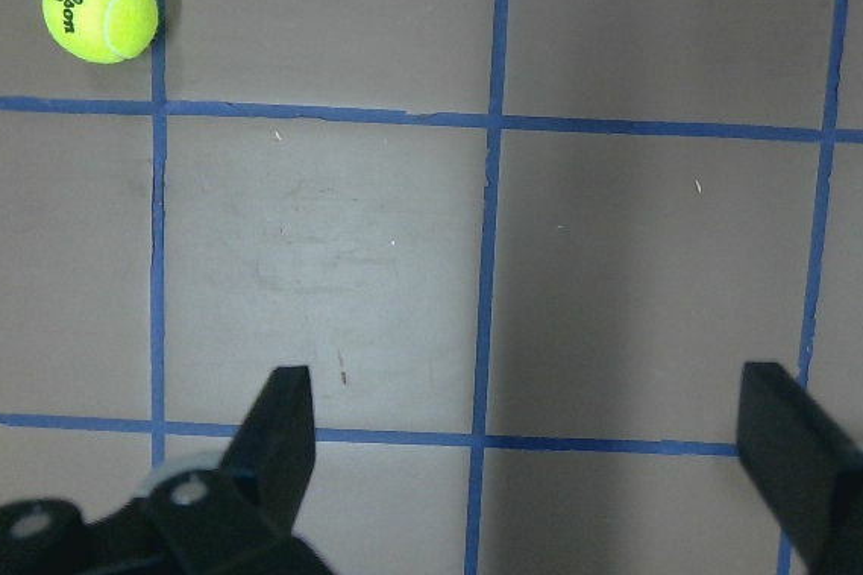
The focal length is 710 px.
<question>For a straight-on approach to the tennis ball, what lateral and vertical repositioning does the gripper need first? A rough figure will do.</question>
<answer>Adjust 25 centimetres to the left and 11 centimetres up.</answer>
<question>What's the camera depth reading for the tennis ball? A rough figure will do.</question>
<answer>It's roughly 44 centimetres from the lens.</answer>
